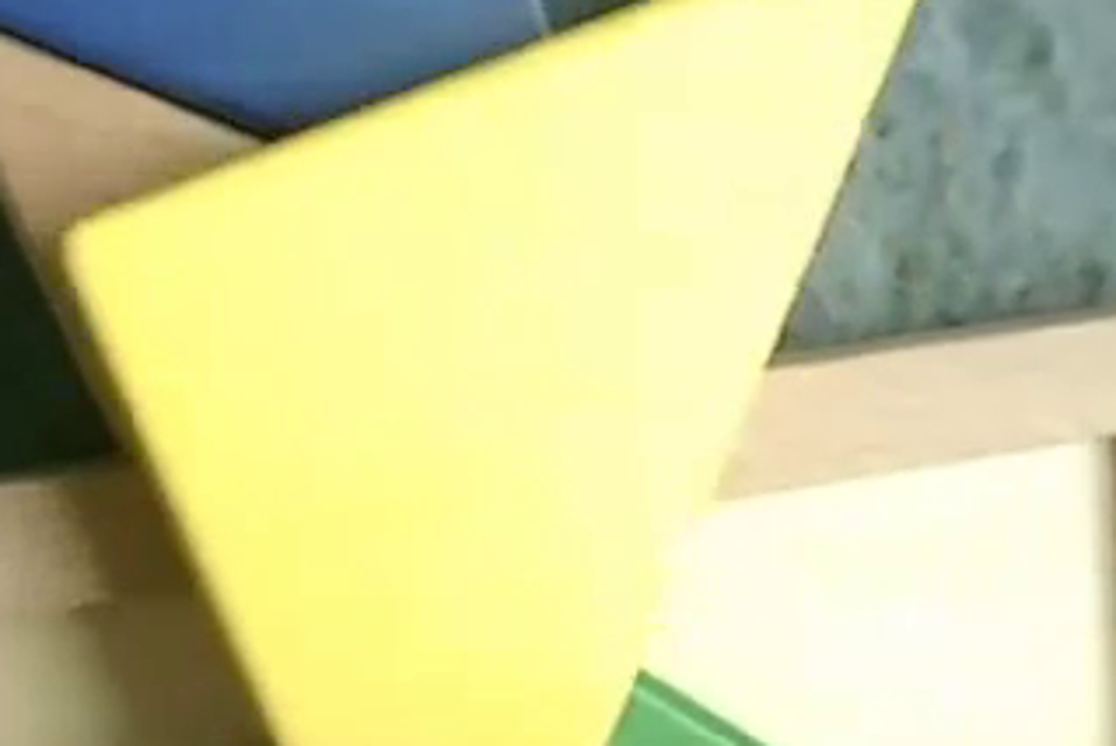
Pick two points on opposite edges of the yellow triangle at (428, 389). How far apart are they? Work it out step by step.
Physical size ≈ 4.8 cm
Opposite edges: (72, 240), (701, 504)
Size in pixels = √((701 − 72)² + (504 − 240)²) = 682 px
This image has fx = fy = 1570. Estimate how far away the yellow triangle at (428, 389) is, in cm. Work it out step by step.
Depth = focal length × physical size / size in pixels = 1570 × 4.8 / 682 = 11.0 cm
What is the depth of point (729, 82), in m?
0.11
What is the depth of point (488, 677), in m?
0.11
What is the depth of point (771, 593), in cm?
13.4
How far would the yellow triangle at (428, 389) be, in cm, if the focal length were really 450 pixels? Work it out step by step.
Depth = focal length × physical size / size in pixels = 450 × 4.8 / 682 = 3.2 cm
